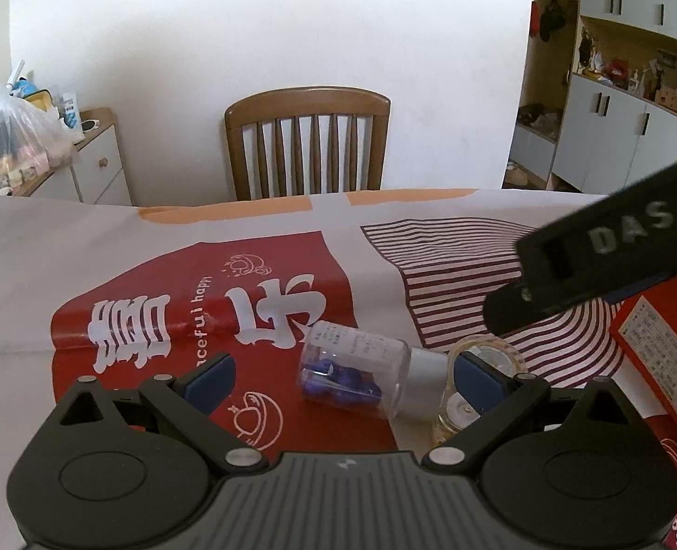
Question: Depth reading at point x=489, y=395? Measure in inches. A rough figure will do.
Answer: 4 in.

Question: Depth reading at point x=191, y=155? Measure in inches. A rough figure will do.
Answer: 34 in.

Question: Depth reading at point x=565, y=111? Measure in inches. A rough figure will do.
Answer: 73 in.

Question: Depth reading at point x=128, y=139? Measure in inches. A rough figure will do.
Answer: 31 in.

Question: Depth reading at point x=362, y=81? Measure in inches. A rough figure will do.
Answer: 34 in.

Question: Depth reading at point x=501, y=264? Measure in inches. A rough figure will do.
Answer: 10 in.

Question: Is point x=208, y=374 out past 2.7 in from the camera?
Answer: Yes.

